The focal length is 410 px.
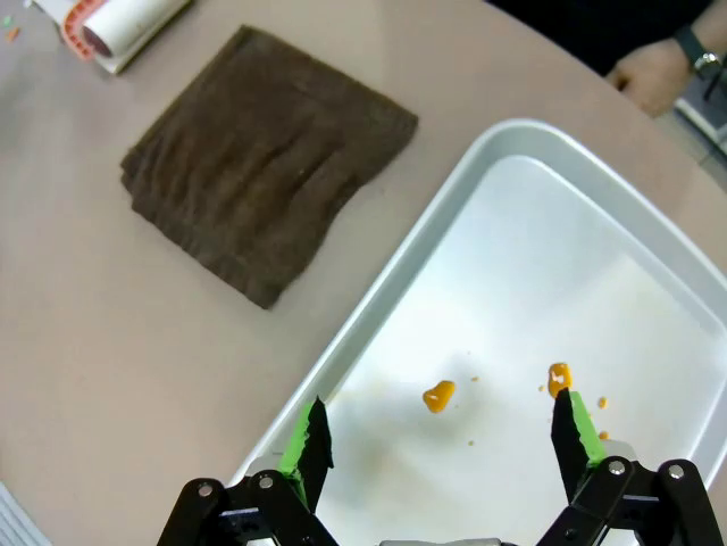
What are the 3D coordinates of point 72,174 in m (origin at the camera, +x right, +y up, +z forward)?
(-0.231, 0.090, 0.271)

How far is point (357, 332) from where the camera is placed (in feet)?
0.748

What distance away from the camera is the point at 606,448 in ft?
0.291

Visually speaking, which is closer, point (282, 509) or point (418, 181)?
point (282, 509)

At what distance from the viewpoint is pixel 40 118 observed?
28.4 cm

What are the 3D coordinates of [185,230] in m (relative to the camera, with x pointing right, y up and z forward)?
(-0.112, 0.036, 0.252)

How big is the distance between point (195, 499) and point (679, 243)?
323 millimetres

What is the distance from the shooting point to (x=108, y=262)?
0.848 ft

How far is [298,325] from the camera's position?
248mm

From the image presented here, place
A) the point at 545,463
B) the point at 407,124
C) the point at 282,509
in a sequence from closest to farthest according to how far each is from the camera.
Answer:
the point at 282,509 → the point at 545,463 → the point at 407,124

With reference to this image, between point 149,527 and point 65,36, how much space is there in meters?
0.378

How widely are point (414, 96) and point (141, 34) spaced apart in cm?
23.4

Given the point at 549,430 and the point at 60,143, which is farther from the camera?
the point at 60,143

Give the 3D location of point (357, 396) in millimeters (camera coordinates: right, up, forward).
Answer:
(0, -66, 241)

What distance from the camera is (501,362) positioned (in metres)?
0.241

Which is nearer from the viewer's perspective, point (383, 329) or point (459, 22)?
point (383, 329)

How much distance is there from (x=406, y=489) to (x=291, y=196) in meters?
0.195

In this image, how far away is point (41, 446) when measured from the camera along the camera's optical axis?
0.781 ft

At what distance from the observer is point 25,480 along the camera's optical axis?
233 millimetres

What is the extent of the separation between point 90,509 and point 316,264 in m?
0.251

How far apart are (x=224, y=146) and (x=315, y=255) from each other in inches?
3.93

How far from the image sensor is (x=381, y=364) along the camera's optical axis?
0.243 metres

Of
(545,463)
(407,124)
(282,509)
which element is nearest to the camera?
(282,509)
